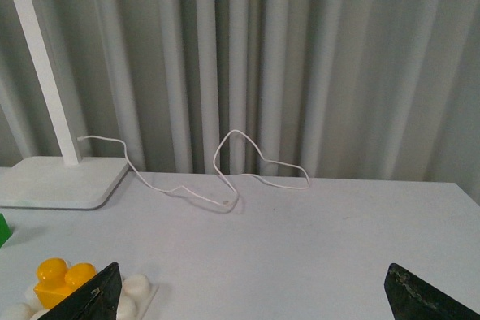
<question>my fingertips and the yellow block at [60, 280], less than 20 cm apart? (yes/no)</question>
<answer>no</answer>
